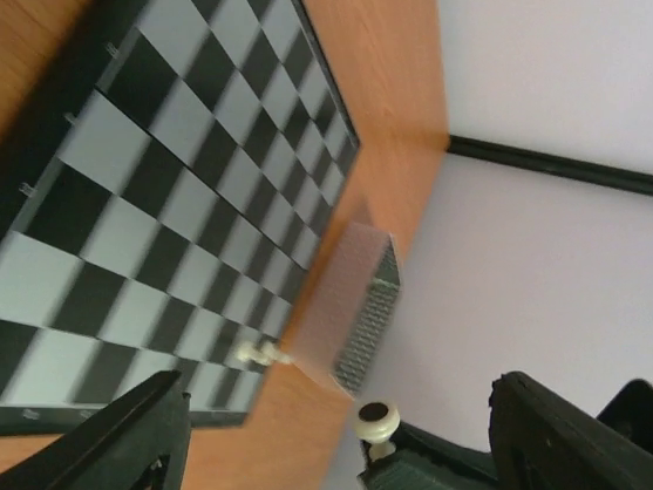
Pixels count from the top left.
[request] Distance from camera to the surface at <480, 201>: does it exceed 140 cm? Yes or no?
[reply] No
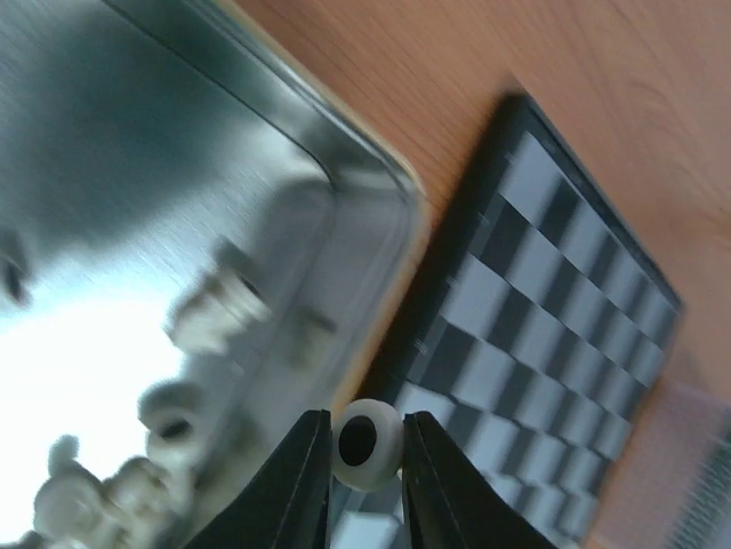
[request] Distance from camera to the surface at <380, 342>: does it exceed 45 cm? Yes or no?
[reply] No
